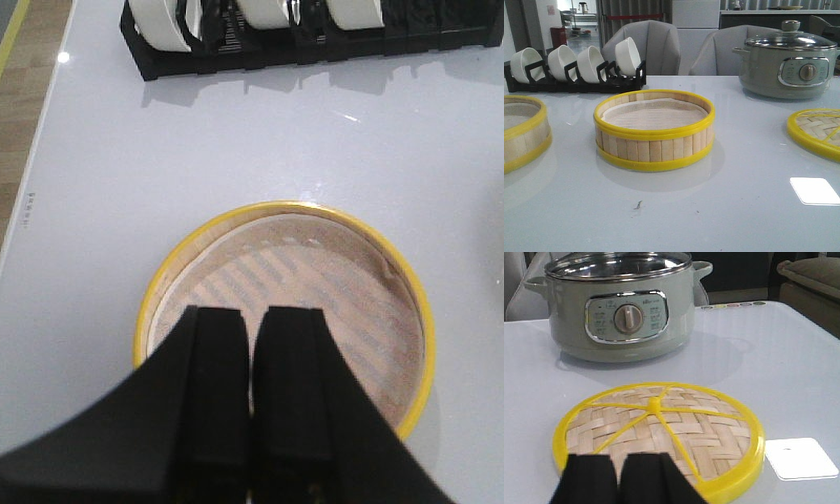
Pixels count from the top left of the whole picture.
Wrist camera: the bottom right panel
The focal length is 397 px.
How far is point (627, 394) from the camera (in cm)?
48.2
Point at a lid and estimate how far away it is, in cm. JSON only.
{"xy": [659, 433], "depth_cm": 39.0}
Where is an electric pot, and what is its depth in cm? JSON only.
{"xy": [619, 304], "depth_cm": 55.8}
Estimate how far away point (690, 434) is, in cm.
38.8
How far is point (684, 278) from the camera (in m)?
0.60
